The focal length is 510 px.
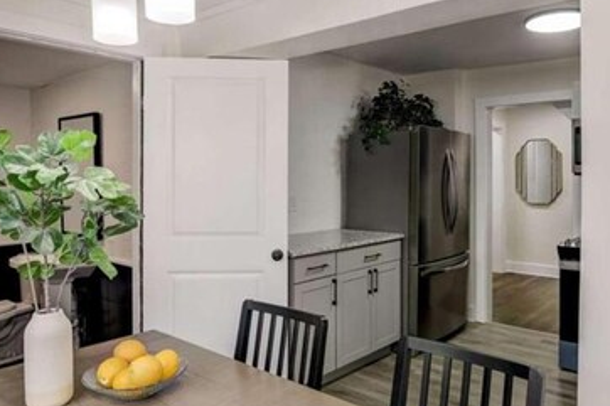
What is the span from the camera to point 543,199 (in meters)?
6.48

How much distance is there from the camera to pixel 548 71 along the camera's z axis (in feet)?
13.5

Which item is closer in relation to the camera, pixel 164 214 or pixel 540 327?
pixel 164 214

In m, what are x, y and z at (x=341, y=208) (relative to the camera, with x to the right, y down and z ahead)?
(0.32, 0.03, 4.32)

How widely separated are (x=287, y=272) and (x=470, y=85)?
2.70m

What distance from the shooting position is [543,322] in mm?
4529

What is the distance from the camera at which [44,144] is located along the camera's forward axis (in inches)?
51.9

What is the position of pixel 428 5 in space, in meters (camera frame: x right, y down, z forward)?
(0.51, -0.81, 2.01)

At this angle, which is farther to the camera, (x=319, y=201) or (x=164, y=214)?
(x=319, y=201)

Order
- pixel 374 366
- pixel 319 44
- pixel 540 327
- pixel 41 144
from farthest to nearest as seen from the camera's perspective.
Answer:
pixel 540 327, pixel 374 366, pixel 319 44, pixel 41 144

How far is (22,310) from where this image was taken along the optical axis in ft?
12.9

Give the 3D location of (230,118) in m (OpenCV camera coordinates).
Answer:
(-0.41, -0.48, 2.87)

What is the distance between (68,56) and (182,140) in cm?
170

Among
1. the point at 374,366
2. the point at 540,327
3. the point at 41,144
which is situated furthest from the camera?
the point at 540,327

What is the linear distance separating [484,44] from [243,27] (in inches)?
72.7

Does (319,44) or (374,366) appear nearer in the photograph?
(319,44)

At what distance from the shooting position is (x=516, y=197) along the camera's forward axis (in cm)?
675

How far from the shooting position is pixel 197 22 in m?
3.17

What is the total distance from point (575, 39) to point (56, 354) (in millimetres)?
3627

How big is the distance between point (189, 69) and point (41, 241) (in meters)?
1.80

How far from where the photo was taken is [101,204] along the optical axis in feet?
4.38

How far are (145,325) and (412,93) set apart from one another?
10.5 ft

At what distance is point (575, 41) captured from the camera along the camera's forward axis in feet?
11.4
